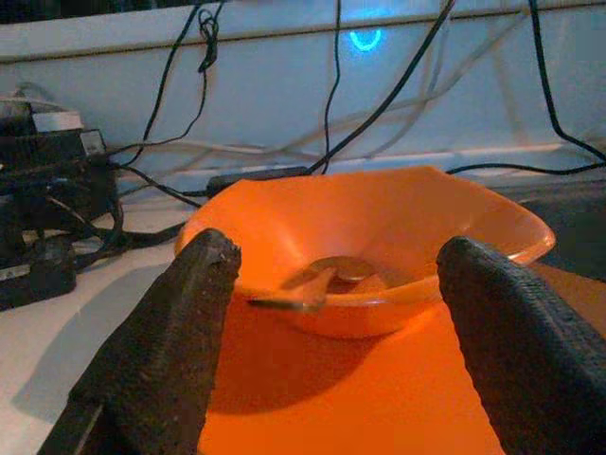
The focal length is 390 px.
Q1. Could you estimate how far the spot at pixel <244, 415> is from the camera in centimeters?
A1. 16.3

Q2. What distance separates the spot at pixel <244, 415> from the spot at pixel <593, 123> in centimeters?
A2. 55.8

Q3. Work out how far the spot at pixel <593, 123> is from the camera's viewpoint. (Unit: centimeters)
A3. 49.2

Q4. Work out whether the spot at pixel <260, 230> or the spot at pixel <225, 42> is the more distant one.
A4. spot at pixel <225, 42>

